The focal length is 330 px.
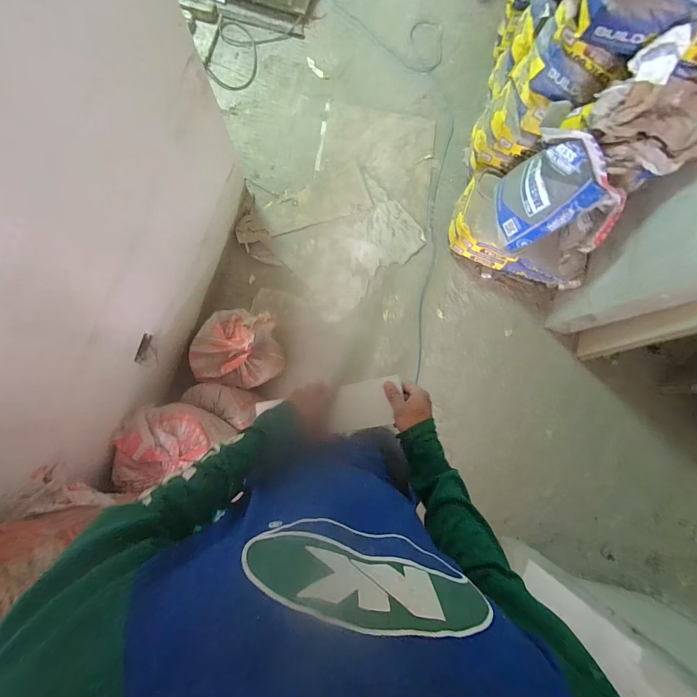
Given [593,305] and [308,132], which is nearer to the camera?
[593,305]

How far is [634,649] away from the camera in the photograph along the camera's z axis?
793mm

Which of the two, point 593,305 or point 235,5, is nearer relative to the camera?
point 593,305

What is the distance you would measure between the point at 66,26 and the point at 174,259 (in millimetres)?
590

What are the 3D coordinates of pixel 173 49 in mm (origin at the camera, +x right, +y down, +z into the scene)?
(-434, -742, 808)

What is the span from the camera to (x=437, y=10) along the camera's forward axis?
1738mm

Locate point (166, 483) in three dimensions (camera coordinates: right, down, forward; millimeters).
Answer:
(-241, 179, 432)

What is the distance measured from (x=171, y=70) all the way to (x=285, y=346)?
0.96m

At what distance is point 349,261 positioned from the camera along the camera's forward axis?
1.51 meters

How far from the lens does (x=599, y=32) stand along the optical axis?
885 millimetres

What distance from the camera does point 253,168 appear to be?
5.138 feet

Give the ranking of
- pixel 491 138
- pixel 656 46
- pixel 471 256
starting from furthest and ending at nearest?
pixel 471 256, pixel 491 138, pixel 656 46

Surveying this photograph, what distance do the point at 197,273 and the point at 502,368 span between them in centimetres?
139.9

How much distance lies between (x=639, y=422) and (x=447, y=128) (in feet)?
5.58

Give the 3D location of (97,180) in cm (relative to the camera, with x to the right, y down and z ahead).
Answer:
(-56.0, -37.5, 72.8)

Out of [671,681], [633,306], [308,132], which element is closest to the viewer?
[671,681]

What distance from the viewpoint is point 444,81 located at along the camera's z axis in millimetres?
1596

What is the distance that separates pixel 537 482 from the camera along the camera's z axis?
1519mm

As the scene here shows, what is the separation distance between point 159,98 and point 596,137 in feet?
4.04

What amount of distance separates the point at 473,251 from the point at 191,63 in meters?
1.18

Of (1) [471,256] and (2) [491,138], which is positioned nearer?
(2) [491,138]

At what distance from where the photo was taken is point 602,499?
1449 mm

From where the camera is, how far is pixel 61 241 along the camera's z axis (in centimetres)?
70.6
